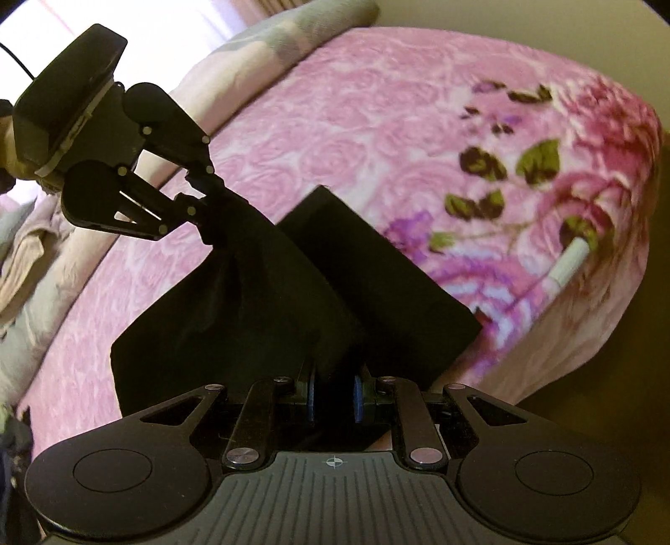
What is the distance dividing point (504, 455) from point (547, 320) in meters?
0.227

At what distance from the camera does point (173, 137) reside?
18.9 centimetres

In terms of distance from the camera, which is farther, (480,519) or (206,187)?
(206,187)

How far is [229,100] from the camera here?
0.627m

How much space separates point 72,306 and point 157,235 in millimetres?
821

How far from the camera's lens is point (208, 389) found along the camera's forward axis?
0.286 feet

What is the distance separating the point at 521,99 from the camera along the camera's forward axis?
0.931 ft

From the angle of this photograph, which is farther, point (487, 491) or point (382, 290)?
point (382, 290)

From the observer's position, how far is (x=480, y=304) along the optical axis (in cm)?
21.9

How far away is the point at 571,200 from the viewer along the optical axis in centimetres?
21.0

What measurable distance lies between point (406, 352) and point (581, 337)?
0.245 m

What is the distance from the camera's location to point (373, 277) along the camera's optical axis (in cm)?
22.8

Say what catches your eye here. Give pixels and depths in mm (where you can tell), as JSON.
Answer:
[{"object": "black garment", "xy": [251, 302]}, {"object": "white cylinder", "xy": [569, 260], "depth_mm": 194}, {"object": "bed", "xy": [377, 105], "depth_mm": 407}]

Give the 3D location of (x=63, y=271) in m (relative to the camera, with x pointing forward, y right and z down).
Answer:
(0.651, -0.757, -0.067)

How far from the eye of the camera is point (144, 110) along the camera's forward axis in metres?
0.168

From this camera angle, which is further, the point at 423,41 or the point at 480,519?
the point at 423,41

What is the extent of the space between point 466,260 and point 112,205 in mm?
267

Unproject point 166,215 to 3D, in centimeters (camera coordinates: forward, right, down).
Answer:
(18.7, -11.0, -5.4)
